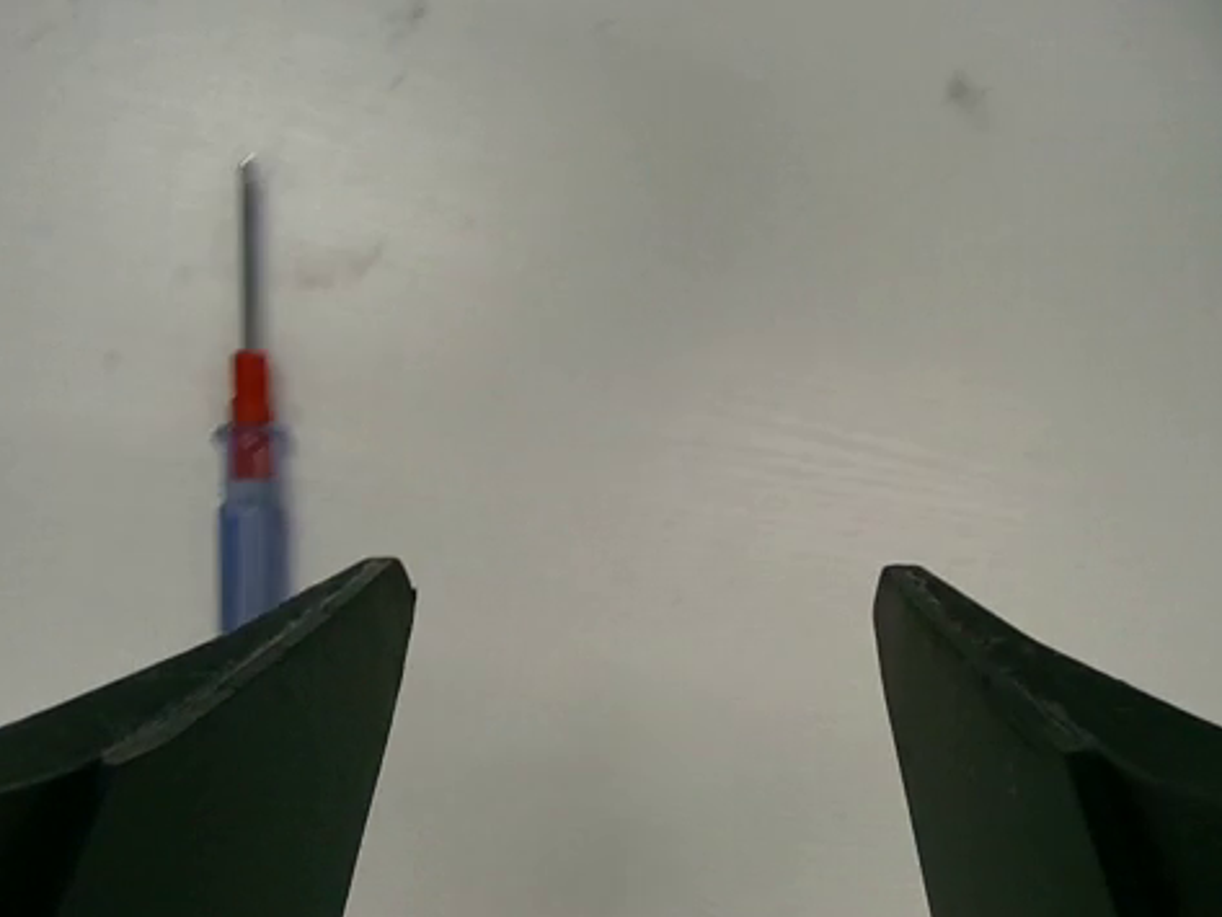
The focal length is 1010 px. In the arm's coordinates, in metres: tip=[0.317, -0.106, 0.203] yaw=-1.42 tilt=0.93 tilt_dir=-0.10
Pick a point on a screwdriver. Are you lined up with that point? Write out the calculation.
Screwdriver: pixel (254, 530)
Where the gripper would land if lowered straight down: (490, 527)
Gap right in the image: about -0.070 m
Gap up in the image: about 0.000 m
Image right, in the arm's axes = (cos(yaw), sin(yaw)) = (cos(-1.42), sin(-1.42)) = (0.150, -0.989)
Image up, in the arm's axes = (-sin(yaw), cos(yaw)) = (0.989, 0.150)
Move = gap right * image right + gap up * image up = -0.070 * (0.150, -0.989) + 0.000 * (0.989, 0.150) = (-0.011, 0.069) m
Goal = tip + move = (0.317, -0.106) + (-0.011, 0.069) = (0.306, -0.037) m
Distance to move = sqrt((-0.011)^2 + 0.069^2) = 0.070 m
Lined up (within 0.02 m)? 0.070 >= 0.02, so no
